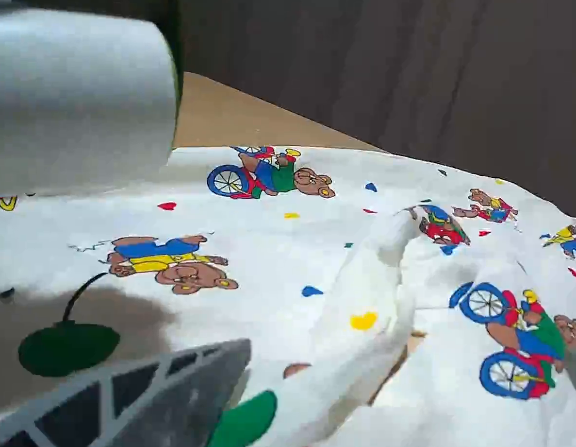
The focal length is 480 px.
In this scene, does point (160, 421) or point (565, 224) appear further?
point (565, 224)

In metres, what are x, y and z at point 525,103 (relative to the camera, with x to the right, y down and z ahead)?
(0.506, -0.267, 0.946)

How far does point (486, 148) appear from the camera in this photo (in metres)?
1.024

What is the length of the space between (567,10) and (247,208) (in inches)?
37.18

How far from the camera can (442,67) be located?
1076 millimetres

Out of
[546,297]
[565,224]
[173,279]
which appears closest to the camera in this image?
[173,279]

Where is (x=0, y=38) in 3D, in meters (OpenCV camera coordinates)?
(-0.060, -0.037, 0.098)

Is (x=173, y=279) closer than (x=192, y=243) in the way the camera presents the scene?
Yes

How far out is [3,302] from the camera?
152 millimetres

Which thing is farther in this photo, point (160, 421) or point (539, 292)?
point (539, 292)

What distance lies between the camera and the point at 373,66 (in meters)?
1.218

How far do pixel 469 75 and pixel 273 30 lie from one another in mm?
685

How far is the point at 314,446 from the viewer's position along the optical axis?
0.110 meters

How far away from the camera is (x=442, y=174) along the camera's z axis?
380 mm

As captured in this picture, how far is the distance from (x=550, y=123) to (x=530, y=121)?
4.5cm

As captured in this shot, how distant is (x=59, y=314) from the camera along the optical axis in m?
0.153

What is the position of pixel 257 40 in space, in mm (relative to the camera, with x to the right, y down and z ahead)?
(-111, -576, 1521)

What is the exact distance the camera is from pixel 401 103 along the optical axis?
1.169m

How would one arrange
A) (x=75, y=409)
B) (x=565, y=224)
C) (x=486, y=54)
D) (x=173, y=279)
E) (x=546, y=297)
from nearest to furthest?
(x=75, y=409) < (x=173, y=279) < (x=546, y=297) < (x=565, y=224) < (x=486, y=54)

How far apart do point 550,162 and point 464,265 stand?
871mm

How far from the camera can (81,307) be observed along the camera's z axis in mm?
158

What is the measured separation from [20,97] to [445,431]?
0.128 m

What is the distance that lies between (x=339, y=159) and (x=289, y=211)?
0.082 metres
